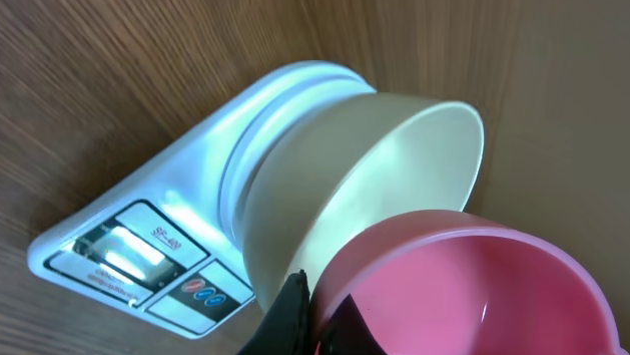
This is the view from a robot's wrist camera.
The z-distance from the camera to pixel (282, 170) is 14.8 centimeters.
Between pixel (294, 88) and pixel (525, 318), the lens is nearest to pixel (525, 318).
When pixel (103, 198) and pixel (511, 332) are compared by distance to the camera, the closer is pixel (511, 332).
